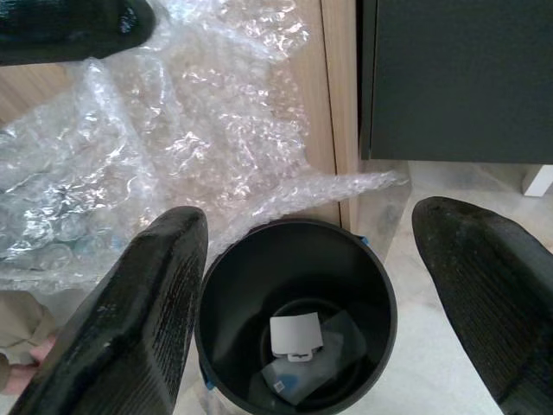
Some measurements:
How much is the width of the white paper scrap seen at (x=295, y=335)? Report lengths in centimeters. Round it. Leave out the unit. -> 10
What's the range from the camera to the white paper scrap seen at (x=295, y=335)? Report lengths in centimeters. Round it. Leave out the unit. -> 69
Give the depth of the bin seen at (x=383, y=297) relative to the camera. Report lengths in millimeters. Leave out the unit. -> 486
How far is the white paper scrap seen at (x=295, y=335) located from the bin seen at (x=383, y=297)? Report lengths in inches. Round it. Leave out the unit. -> 11
